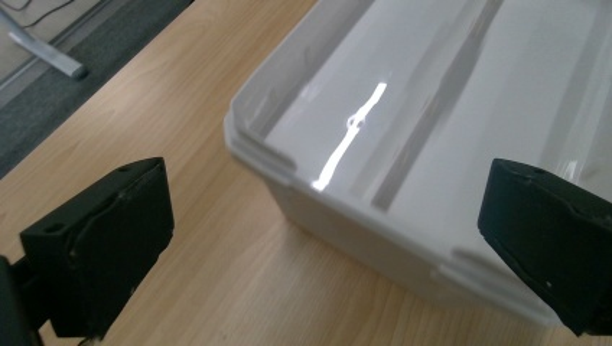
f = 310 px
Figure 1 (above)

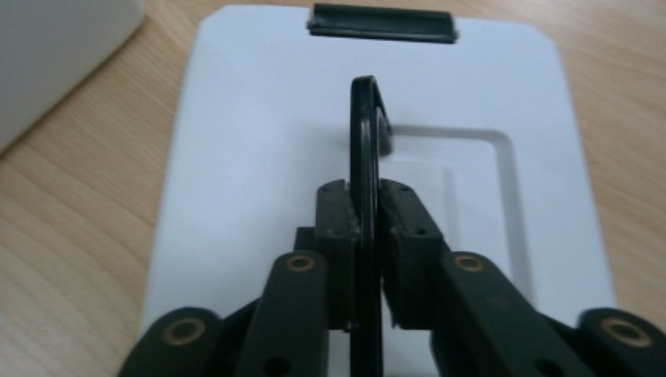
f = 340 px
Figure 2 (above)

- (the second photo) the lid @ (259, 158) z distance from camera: 17 cm
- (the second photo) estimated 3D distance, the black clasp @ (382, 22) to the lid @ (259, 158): 9 cm
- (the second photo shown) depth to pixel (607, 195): 17 cm
